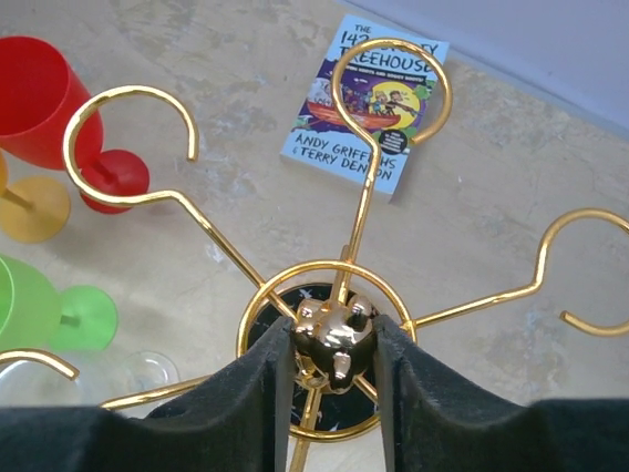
Input: How far away along the pointing direction is the picture book from the gripper fingertips, in millimetres? Roughly is fine. Spell it out.
Output: three hundred ninety-three millimetres
Input: Does aligning the hand with the picture book involve moving right?
Output: yes
